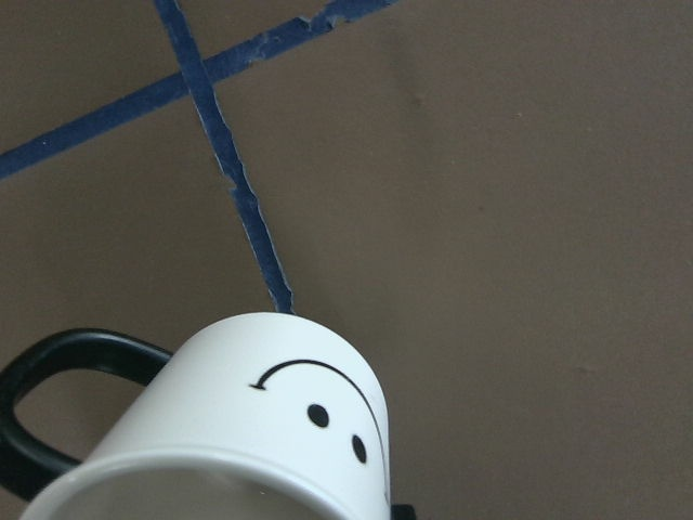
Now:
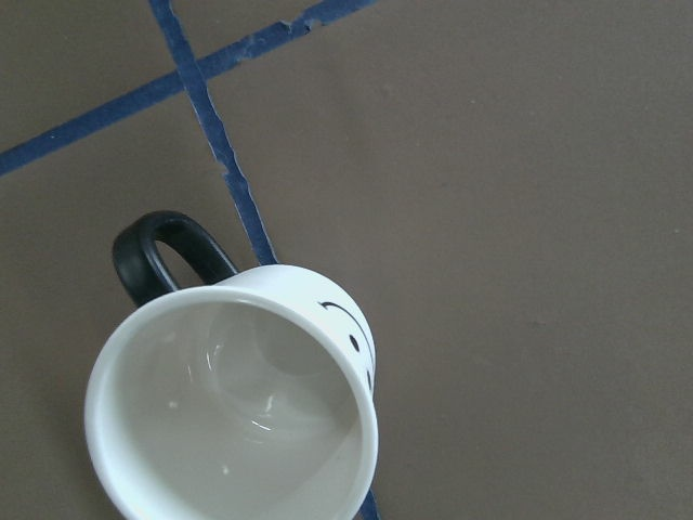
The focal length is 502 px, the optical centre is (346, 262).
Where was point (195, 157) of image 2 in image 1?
[200, 170]
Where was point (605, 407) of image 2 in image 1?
[659, 469]
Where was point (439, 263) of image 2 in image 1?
[472, 299]
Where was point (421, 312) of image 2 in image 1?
[450, 352]
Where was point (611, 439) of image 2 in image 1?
[663, 504]
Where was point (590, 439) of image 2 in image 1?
[639, 503]
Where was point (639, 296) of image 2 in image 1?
out of view
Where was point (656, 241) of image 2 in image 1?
out of view
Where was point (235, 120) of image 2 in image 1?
[244, 129]
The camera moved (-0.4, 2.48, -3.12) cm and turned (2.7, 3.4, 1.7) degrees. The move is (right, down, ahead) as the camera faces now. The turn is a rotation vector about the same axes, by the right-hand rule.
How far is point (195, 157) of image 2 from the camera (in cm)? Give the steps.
Same point in image 1: (200, 170)
Lens distortion: small
Corrected for the turn = (200, 170) rotated by (-2.7, -3.4, -1.7) degrees = (166, 198)
Parallax in y = 198 - 157 = 41 px
Pixels from centre = 198 - 262 = -64 px
Depth = (focal length × move down - pixels from centre × move ahead) / parallax = (502 × 2.48 - (-64) × (-3.12)) / 41 = (1244.96 - 199.68) / 41 = 1045.28 / 41 = 25.5 cm
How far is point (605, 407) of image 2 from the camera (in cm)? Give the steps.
Same point in image 1: (659, 469)
Lens distortion: small
Corrected for the turn = (659, 469) rotated by (-2.7, -3.4, -1.7) degrees = (631, 481)
Parallax in y = 481 - 407 = 74 px
Pixels from centre = 481 - 262 = 219 px
Depth = (focal length × move down - pixels from centre × move ahead) / parallax = (502 × 2.48 - 219 × (-3.12)) / 74 = (1244.96 - (-683.28)) / 74 = 1928.24 / 74 = 26.1 cm
